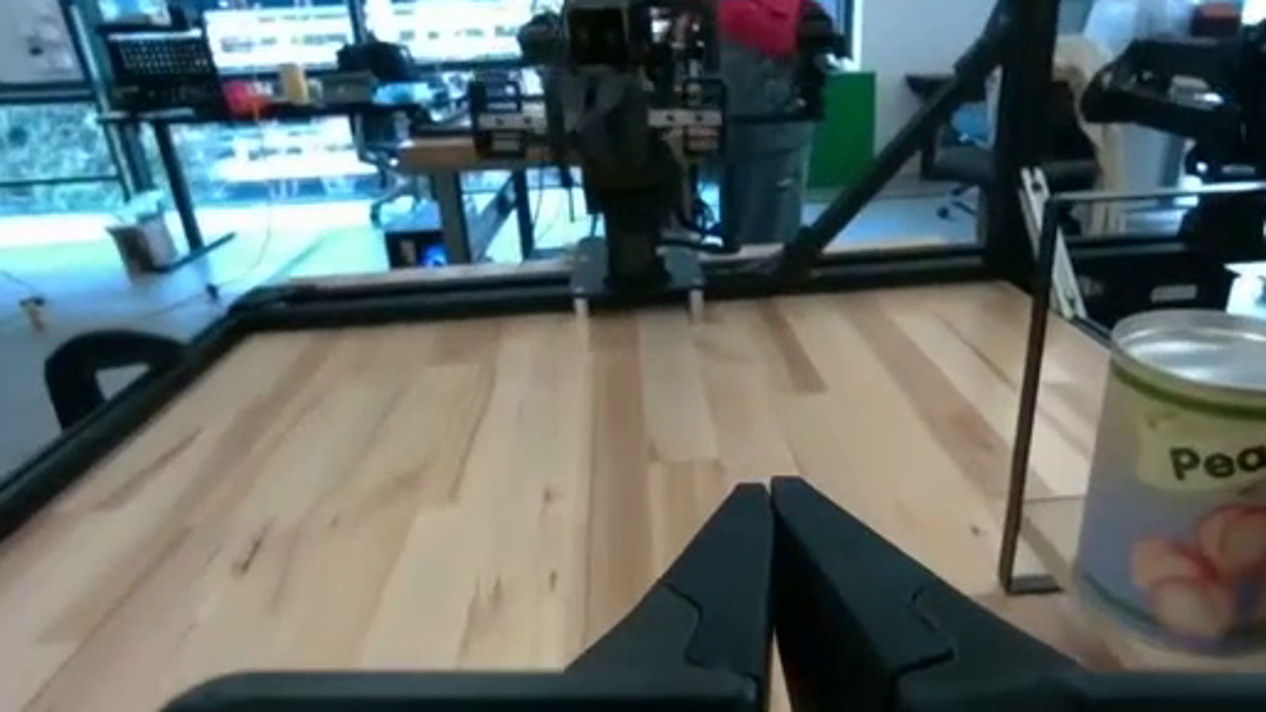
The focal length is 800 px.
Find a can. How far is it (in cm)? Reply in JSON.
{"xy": [1227, 395], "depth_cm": 22.9}
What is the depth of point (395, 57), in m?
3.531
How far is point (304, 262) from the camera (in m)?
3.612
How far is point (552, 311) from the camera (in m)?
0.745
